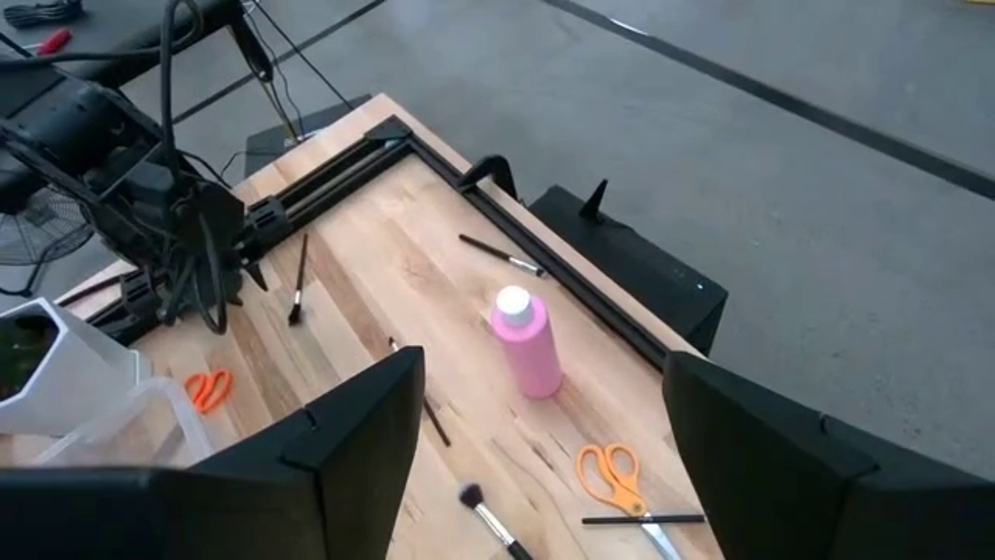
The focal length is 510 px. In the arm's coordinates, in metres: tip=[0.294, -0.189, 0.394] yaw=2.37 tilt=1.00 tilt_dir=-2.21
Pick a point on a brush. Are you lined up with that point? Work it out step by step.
Brush: at (471, 497)
Spot straight below the gripper: below the picture
Gap right in the picture ≈ -0.116 m
Gap up in the picture ≈ 0.067 m
Picture right, in the arm's axes = (cos(yaw), sin(yaw)) = (cos(2.37), sin(2.37)) = (-0.717, 0.697)
Picture up, in the arm's axes = (-sin(yaw), cos(yaw)) = (-0.697, -0.717)
Move = gap right · picture right + gap up · picture up = -0.116 · (-0.717, 0.697) + 0.067 · (-0.697, -0.717) = (0.036, -0.129) m
Goal = tip + move = (0.294, -0.189) + (0.036, -0.129) = (0.330, -0.318) m
Length of the move = √(0.036² + (-0.129)²) = 0.134 m
Lined up (within 0.02 m)? 0.134 ≥ 0.02, so no
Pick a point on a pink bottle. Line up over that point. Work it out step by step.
Pink bottle: at (520, 316)
Spot straight below the gripper: below the picture
Gap right in the picture ≈ -0.042 m
Gap up in the picture ≈ 0.170 m
Picture right, in the arm's axes = (cos(yaw), sin(yaw)) = (cos(2.37), sin(2.37)) = (-0.717, 0.697)
Picture up, in the arm's axes = (-sin(yaw), cos(yaw)) = (-0.697, -0.717)
Move = gap right · picture right + gap up · picture up = -0.042 · (-0.717, 0.697) + 0.170 · (-0.697, -0.717) = (-0.088, -0.151) m
Goal = tip + move = (0.294, -0.189) + (-0.088, -0.151) = (0.206, -0.340) m
Length of the move = √((-0.088)² + (-0.151)²) = 0.175 m
Already lined up (within 0.02 m)? 0.175 ≥ 0.02, so no
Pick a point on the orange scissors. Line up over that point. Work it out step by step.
Orange scissors: at (619, 479)
Spot straight below the gripper: below the picture
Gap right in the picture ≈ 0.025 m
Gap up in the picture ≈ 0.077 m
Picture right, in the arm's axes = (cos(yaw), sin(yaw)) = (cos(2.37), sin(2.37)) = (-0.717, 0.697)
Picture up, in the arm's axes = (-sin(yaw), cos(yaw)) = (-0.697, -0.717)
Move = gap right · picture right + gap up · picture up = 0.025 · (-0.717, 0.697) + 0.077 · (-0.697, -0.717) = (-0.072, -0.038) m
Goal = tip + move = (0.294, -0.189) + (-0.072, -0.038) = (0.222, -0.227) m
Length of the move = √((-0.072)² + (-0.038)²) = 0.081 m
Already lined up (within 0.02 m)? 0.081 ≥ 0.02, so no
